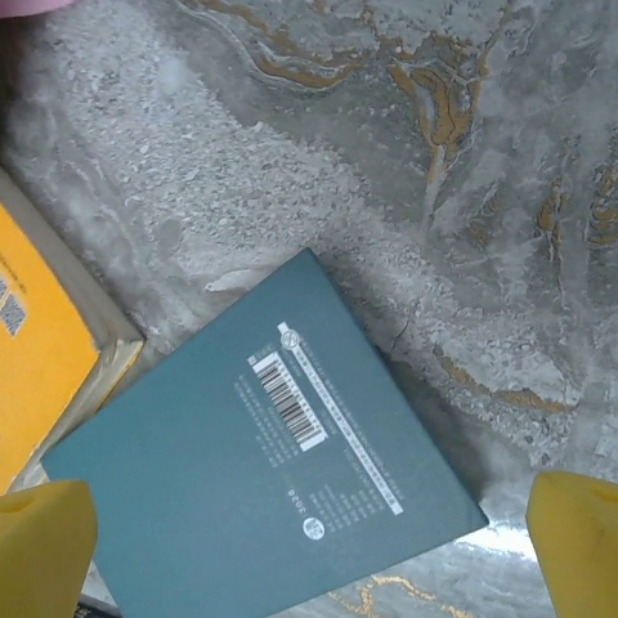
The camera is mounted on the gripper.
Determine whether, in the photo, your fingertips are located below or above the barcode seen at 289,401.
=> below
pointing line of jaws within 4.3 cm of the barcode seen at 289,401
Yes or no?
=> yes
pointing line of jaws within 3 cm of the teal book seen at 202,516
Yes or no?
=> no
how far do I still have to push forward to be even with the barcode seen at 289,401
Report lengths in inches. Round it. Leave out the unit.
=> 2
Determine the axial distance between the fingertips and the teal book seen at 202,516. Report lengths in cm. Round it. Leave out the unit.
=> 5
